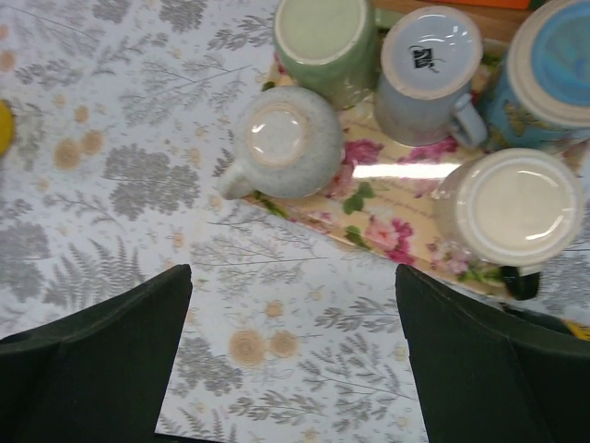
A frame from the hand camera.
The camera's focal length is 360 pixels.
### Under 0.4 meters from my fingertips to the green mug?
Yep.

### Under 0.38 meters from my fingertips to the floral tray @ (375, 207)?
Yep.

